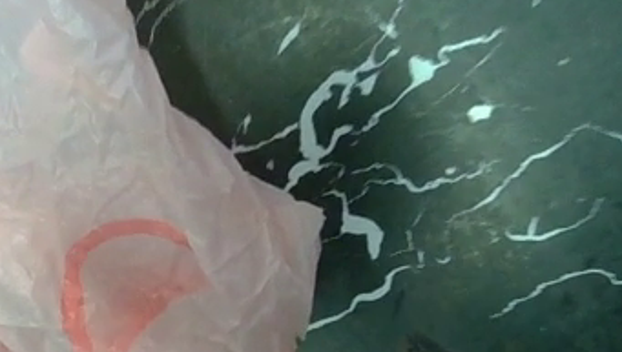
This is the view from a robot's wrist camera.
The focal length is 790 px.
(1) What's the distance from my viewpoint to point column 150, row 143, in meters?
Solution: Roughly 0.17 meters
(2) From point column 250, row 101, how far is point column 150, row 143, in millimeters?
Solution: Roughly 71 millimeters
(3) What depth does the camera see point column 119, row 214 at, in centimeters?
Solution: Roughly 18 centimeters
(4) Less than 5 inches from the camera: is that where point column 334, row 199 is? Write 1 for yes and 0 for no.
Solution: 0
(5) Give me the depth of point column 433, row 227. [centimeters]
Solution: Roughly 24 centimeters
